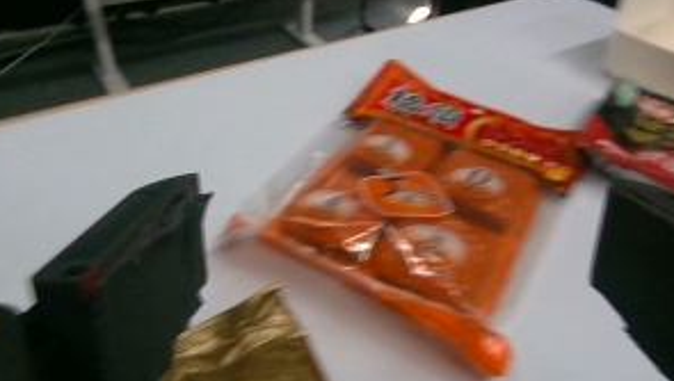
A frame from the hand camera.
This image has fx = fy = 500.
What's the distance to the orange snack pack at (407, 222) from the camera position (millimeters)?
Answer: 286
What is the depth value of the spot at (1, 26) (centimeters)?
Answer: 185.0
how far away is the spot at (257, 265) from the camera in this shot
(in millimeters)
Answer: 294
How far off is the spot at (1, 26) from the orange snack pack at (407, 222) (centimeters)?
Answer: 211.2
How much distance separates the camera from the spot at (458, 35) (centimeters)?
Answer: 57.1
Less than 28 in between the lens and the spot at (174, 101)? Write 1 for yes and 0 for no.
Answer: 1
